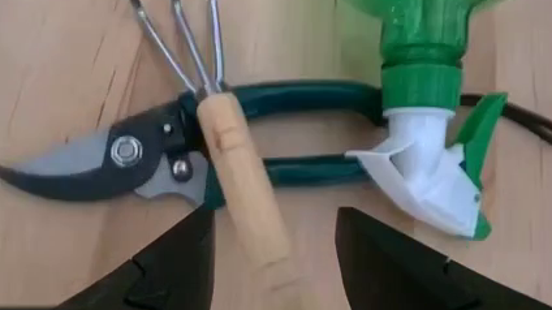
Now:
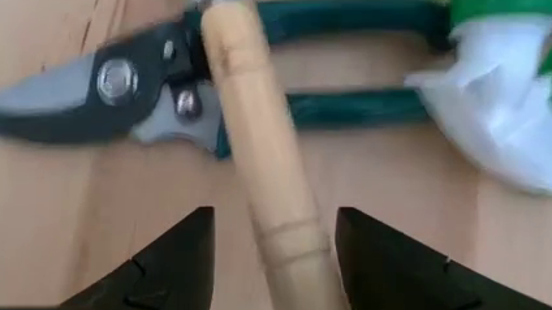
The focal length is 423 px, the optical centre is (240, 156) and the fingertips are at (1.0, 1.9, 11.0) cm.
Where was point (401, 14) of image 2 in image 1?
[346, 97]
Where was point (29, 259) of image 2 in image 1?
[51, 294]
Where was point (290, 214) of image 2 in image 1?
[274, 252]
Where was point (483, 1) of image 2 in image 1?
[402, 96]
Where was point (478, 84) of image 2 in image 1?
[400, 155]
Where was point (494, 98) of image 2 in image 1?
[413, 166]
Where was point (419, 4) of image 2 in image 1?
[360, 88]
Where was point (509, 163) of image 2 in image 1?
[429, 214]
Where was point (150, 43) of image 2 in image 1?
[152, 121]
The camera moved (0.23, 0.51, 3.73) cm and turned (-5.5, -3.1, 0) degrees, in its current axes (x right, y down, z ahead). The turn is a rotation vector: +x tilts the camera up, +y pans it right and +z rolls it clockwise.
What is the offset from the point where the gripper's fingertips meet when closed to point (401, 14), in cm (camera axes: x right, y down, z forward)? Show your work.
Same point in image 1: (346, 97)
Lens distortion: small
Corrected for the turn = (346, 97) rotated by (5.5, 3.1, 0) degrees = (373, 54)
Disparity in y = 54 - 14 = 40 px
Pixels from centre = 54 - 156 = -102 px
Depth = (focal length · move down - pixels from centre · move ahead) / disparity = (423 · 0.51 - (-102) · 3.73) / 40 = (215.73 - (-380.46)) / 40 = 596.19 / 40 = 14.9 cm
Right of the camera = (x - centre x) · depth / focal length = (401 - 240) · 14.9 / 423 = 5.7 cm
Down from the camera = (y - centre y) · depth / focal length = (14 - 156) · 14.9 / 423 = -5.0 cm
From the fingertips = (right, down, depth) - fingertips = (5.7, -5.0, 14.9) - (1.0, 1.9, 11.0) = (4.7, -6.9, 3.9) cm
Would closing now pinch that exact spot? no
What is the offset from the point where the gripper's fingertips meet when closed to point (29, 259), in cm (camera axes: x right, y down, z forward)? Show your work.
Same point in image 1: (51, 294)
Lens distortion: small
Corrected for the turn = (51, 294) rotated by (5.5, 3.1, 0) degrees = (82, 248)
Disparity in x = 82 - 29 = 53 px
Pixels from centre = 82 - 240 = -158 px
Depth = (focal length · move right - pixels from centre · move ahead) / disparity = (423 · 0.23 - (-158) · 3.73) / 53 = (97.29 - (-589.34)) / 53 = 686.63 / 53 = 13.0 cm
Right of the camera = (x - centre x) · depth / focal length = (29 - 240) · 13.0 / 423 = -6.5 cm
Down from the camera = (y - centre y) · depth / focal length = (259 - 156) · 13.0 / 423 = 3.2 cm
From the fingertips = (right, down, depth) - fingertips = (-6.5, 3.2, 13.0) - (1.0, 1.9, 11.0) = (-7.5, 1.3, 2.0) cm
Would closing now pinch that exact spot? no
